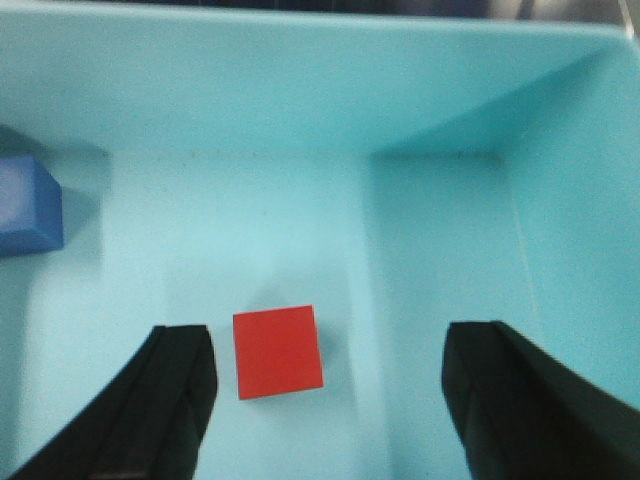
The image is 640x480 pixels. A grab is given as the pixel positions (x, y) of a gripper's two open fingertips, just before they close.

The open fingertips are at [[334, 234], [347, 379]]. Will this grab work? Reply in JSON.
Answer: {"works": false, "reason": "misses"}

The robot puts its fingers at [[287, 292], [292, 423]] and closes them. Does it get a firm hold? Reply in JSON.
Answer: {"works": true}

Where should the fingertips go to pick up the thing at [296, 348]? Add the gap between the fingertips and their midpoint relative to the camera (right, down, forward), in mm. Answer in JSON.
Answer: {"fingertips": [[209, 361], [332, 350]], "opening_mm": 58, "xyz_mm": [-23, 63, 234]}

